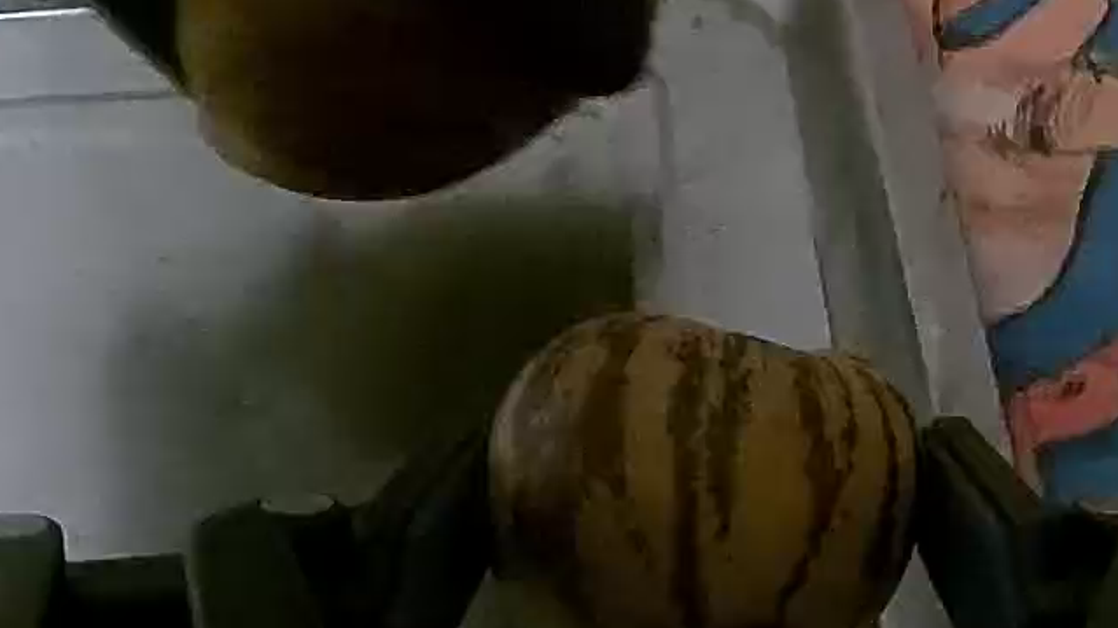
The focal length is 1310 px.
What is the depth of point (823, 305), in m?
0.215
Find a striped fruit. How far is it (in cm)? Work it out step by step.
Pixel: (705, 497)
Edges: (492, 498), (909, 530)
Size in pixels = sqrt((909 - 492)^2 + (530 - 498)^2) = 418 px
Actual size: about 4.0 cm
Distance = focal length * actual size / size in pixels = 1310 * 4.0 / 418 = 12.5 cm
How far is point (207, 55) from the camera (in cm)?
17.2
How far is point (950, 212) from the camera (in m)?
0.214
